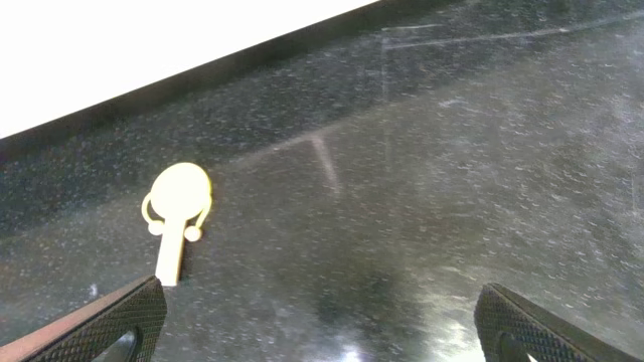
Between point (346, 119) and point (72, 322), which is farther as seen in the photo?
point (346, 119)

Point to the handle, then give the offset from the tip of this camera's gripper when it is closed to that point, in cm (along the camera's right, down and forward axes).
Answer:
(170, 263), offset (-11.8, 3.2, 15.8)

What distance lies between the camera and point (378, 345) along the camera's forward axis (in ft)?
0.763

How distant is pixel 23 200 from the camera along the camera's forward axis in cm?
31.6

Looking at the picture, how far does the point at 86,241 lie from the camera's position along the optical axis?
0.293 metres

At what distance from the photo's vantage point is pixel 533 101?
0.269 metres

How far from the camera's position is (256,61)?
323 mm

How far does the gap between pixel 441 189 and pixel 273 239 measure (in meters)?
0.140

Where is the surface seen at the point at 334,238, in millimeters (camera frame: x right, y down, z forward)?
(11, 43, 260)

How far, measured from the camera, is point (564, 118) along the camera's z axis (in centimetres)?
26.1

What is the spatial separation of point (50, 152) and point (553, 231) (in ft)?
1.490

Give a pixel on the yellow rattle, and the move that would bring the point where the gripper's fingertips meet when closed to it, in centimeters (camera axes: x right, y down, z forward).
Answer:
(177, 213), offset (-11.9, -0.6, 17.4)

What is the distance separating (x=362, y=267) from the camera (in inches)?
9.85

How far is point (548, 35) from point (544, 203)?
15.3cm

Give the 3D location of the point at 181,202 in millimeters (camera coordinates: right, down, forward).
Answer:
(-116, 16, 276)

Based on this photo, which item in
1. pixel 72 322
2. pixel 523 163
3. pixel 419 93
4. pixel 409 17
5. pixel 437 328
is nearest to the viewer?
pixel 72 322

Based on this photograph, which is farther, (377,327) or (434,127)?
(434,127)

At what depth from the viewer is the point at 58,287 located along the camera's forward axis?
28.4 cm

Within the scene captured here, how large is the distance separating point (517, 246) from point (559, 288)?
0.036 metres
